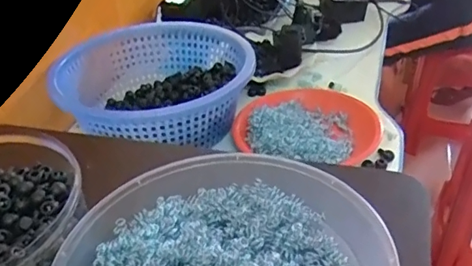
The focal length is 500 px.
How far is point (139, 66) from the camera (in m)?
0.657
